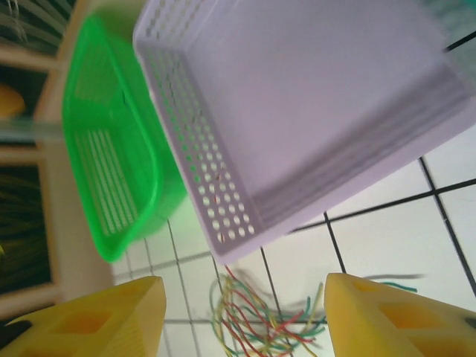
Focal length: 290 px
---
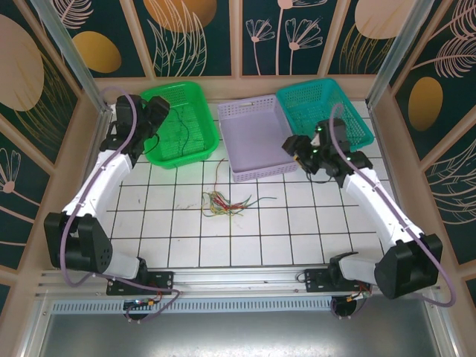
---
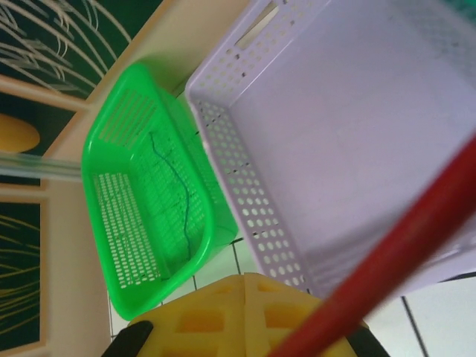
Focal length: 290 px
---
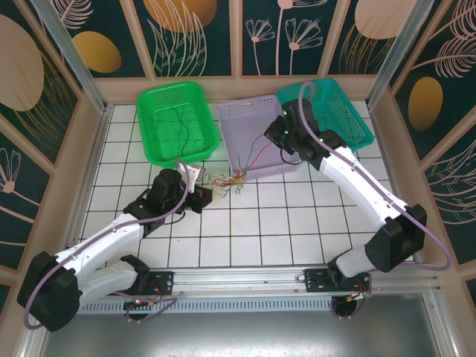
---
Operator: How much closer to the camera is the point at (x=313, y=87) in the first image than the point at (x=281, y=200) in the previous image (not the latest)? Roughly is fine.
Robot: 8 cm
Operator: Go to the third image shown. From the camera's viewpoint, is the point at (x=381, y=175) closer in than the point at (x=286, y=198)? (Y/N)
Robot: Y
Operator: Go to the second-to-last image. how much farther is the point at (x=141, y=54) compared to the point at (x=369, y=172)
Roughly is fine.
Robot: 18 cm
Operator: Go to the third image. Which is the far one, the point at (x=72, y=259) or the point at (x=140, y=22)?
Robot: the point at (x=72, y=259)
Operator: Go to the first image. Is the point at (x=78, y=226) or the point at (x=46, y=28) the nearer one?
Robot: the point at (x=46, y=28)
